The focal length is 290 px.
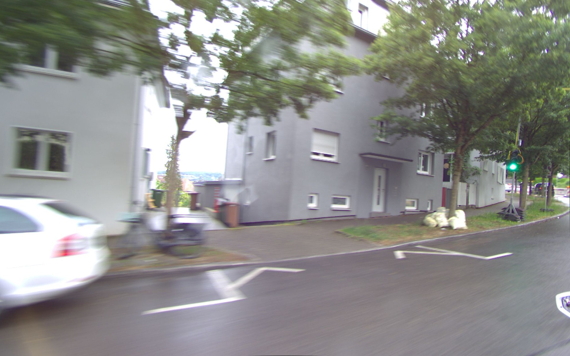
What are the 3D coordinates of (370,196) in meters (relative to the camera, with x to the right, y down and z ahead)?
(3.87, 0.75, 13.62)

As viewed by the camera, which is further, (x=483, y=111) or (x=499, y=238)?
(x=483, y=111)

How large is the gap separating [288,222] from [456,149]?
691cm

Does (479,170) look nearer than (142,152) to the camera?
No

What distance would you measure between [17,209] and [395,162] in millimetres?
14086

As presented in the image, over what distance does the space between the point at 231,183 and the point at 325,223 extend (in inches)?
256

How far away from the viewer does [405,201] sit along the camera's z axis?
15.3 meters

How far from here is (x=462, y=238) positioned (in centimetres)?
891

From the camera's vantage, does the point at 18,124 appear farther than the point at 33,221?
Yes

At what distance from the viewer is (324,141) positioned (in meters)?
12.5

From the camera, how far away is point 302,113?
972 centimetres

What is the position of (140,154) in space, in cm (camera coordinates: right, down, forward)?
(-588, -99, 1172)

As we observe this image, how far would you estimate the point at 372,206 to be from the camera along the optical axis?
14.0m

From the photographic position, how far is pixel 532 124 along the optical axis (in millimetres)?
15614

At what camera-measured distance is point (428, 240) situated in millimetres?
8803

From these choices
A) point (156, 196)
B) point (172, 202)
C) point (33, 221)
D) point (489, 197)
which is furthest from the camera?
point (489, 197)

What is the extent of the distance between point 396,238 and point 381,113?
13.4ft

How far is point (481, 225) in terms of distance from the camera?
1107 centimetres

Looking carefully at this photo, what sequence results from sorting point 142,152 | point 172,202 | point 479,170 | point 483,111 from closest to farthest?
point 172,202 → point 483,111 → point 142,152 → point 479,170

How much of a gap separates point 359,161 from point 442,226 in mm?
4316

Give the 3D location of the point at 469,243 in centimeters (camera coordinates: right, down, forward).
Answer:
(503, 169, 806)

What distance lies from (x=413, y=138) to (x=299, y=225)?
27.8 ft

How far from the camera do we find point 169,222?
6.55m
